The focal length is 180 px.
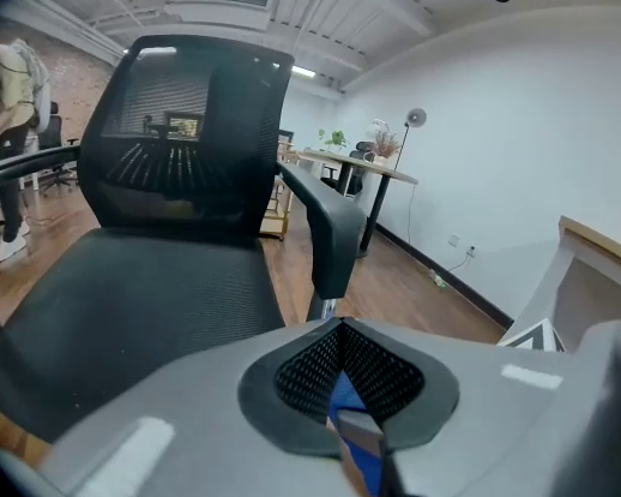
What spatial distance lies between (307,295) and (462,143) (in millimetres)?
1829

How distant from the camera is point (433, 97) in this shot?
131.7cm

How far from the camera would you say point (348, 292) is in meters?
1.07

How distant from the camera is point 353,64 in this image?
7.525 ft

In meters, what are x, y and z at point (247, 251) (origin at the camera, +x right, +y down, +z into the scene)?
(-0.145, 0.008, 0.417)

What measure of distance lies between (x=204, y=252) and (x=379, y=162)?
1.20 meters

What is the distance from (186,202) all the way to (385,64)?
11.783 ft

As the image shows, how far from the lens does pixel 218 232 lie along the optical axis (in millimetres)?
442

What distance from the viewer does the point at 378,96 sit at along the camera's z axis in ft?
7.25

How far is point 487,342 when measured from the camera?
2.447ft

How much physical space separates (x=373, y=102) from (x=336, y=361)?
137.21 inches

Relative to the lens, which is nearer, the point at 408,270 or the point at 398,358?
the point at 398,358

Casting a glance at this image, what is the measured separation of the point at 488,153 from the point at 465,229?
69.0cm

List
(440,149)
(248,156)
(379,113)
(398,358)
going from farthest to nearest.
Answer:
1. (379,113)
2. (440,149)
3. (248,156)
4. (398,358)

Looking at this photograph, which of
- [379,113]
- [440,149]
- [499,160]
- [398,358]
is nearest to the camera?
[398,358]

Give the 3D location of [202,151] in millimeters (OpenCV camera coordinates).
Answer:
(-247, -206, 347)

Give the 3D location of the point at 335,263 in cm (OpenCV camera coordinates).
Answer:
(1.9, 1.2, 14.4)

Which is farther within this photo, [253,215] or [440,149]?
[440,149]

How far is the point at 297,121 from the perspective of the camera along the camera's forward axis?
4.09m

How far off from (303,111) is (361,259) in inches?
174.64

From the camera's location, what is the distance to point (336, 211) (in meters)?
0.15

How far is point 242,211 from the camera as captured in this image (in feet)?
1.39
